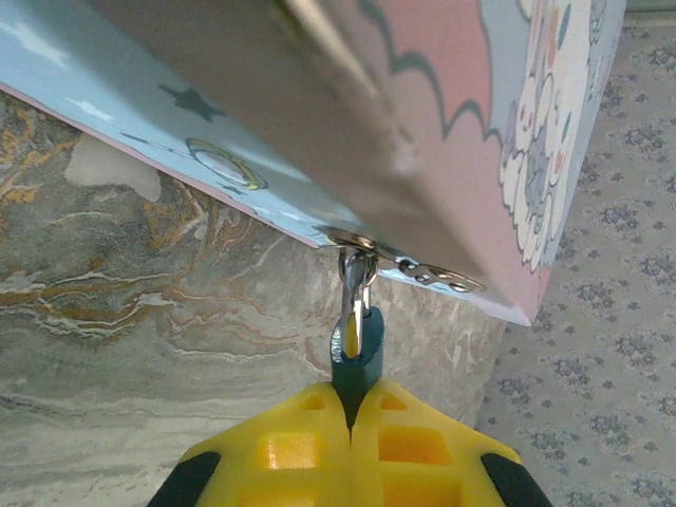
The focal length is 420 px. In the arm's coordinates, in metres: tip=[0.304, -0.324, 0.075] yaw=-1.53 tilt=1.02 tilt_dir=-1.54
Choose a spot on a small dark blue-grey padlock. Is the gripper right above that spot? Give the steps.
Small dark blue-grey padlock: pixel (357, 357)
Spot straight below the gripper: (182, 329)
Offset right in the image: about 0.001 m
Offset up in the image: about 0.016 m (measured parallel to the ground, though from here the point appears below the landing spot)
Image right, in the arm's axes = (cos(yaw), sin(yaw)) = (cos(-1.53), sin(-1.53)) = (0.041, -0.999)
Image up, in the arm's axes = (-sin(yaw), cos(yaw)) = (0.999, 0.041)
Move = offset right * image right + offset up * image up = 0.001 * (0.041, -0.999) + 0.016 * (0.999, 0.041) = (0.016, 0.000) m
Target = tip + move = (0.304, -0.324) + (0.016, 0.000) = (0.320, -0.324) m
Distance to move = sqrt(0.016^2 + 0.000^2) = 0.016 m
Lined up (within 0.02 m)? 0.016 < 0.02, so yes
